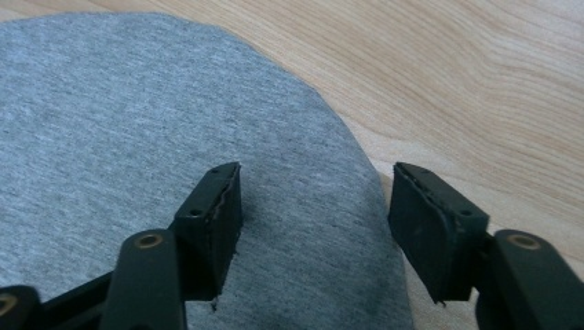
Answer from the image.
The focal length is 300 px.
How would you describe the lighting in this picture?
The lighting is soft and fairly dim, with no harsh shadows.

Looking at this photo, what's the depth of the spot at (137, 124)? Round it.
roughly 5 in

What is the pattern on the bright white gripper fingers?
The gripper fingers are actually black, and they have no printed pattern.

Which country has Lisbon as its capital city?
Portugal

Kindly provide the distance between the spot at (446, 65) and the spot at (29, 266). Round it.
roughly 7 in

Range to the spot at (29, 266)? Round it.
roughly 4 in

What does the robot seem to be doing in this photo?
It seems to be reaching down to handle a piece of grey fabric on a wooden surface.

